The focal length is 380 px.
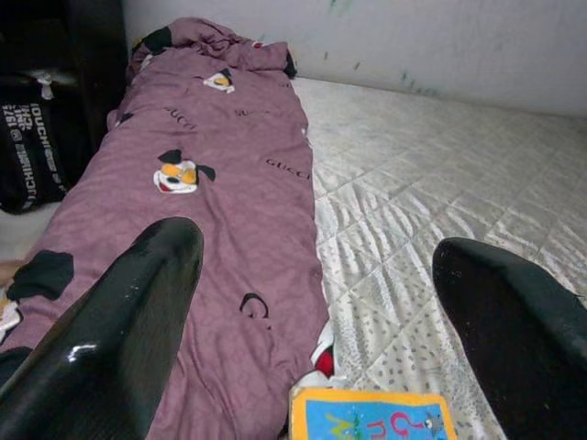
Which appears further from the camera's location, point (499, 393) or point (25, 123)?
point (25, 123)

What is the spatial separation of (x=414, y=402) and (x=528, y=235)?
0.512 meters

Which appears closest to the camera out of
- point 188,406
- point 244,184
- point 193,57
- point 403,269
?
point 188,406

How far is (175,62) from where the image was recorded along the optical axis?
3.438 ft

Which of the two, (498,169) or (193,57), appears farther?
(193,57)

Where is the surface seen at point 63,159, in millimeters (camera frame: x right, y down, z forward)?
(-661, -170, 1055)

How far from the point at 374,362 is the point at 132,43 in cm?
122.2

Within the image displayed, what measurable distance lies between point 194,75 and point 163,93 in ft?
0.454

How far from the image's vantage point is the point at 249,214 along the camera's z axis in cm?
62.0

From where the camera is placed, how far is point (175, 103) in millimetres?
882

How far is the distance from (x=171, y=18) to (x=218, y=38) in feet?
0.556

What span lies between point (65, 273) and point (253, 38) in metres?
1.030

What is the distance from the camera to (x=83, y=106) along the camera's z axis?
983mm

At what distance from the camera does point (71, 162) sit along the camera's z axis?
106.4 cm

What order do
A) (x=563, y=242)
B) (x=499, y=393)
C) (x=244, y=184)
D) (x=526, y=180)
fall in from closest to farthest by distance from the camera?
(x=499, y=393) → (x=244, y=184) → (x=563, y=242) → (x=526, y=180)

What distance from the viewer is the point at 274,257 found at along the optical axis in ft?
1.772

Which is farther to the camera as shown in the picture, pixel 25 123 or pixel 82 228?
pixel 25 123

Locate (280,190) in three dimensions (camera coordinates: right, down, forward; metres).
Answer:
(-0.029, -0.055, 0.691)

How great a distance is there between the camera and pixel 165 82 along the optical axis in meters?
0.960

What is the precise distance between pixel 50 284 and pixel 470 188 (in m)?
0.835

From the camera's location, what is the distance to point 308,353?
16.79 inches

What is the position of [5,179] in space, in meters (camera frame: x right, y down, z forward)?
(-0.790, -0.111, 1.012)

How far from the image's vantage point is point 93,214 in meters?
0.565
